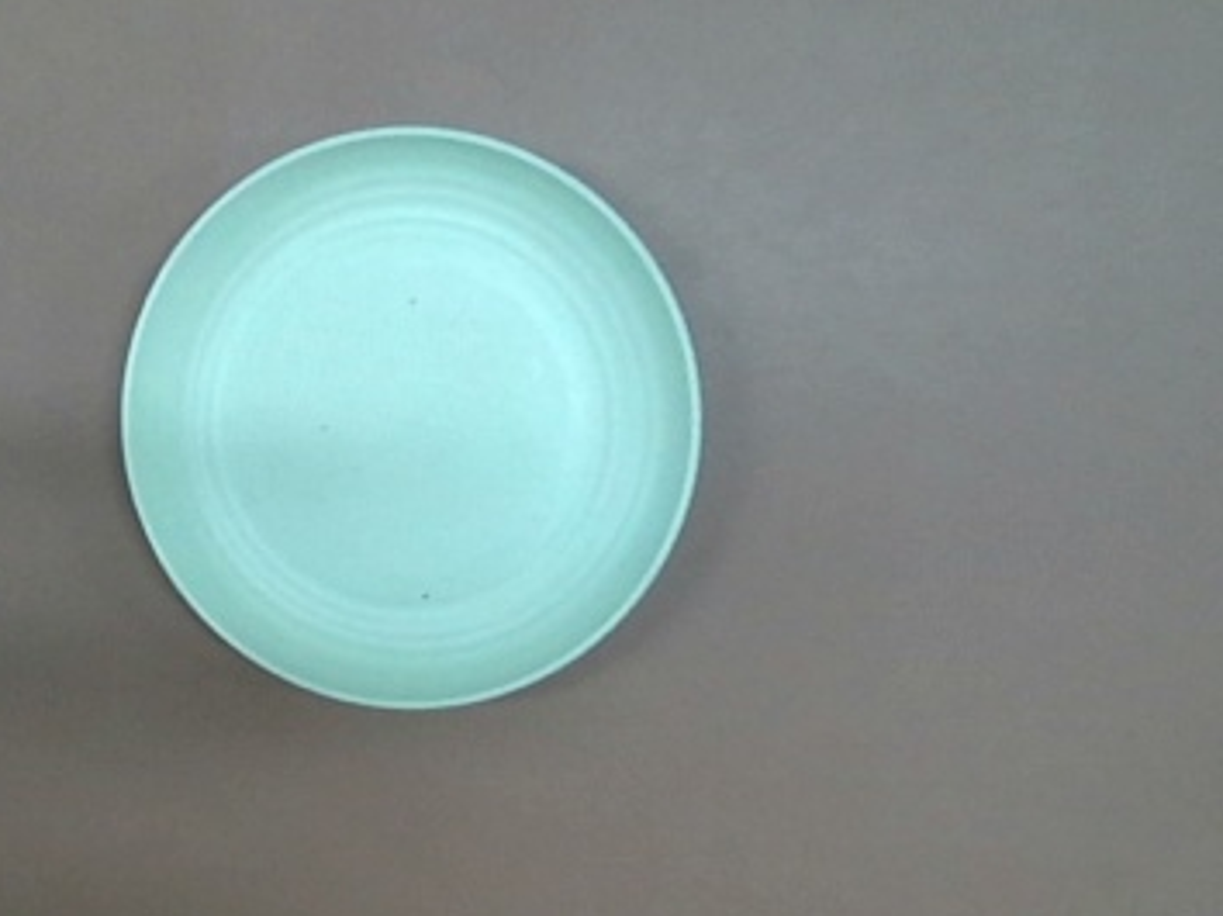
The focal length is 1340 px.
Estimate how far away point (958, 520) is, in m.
0.55
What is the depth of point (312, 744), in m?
0.57
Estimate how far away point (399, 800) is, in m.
0.57
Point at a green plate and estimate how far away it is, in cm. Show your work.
Position in the image: (409, 416)
Edge pixels: (122, 419), (703, 419)
Size in pixels = 703 - 122 = 581 px
Actual size ≈ 22.7 cm
Distance = focal length * actual size / size in pixels = 1340 * 22.7 / 581 = 52.4 cm
